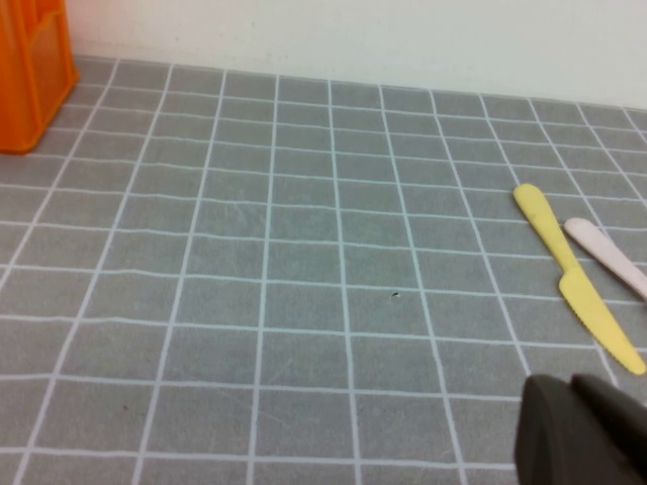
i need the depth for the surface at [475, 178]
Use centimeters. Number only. 48.2
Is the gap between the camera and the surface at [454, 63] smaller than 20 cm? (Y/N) N
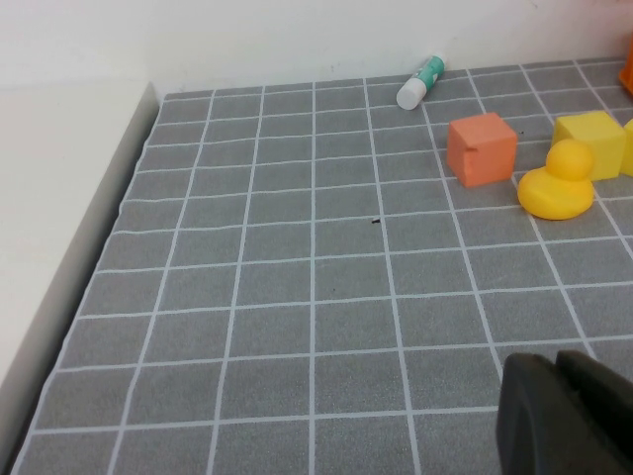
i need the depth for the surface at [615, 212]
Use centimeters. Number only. 42.0
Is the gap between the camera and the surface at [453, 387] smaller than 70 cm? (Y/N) Y
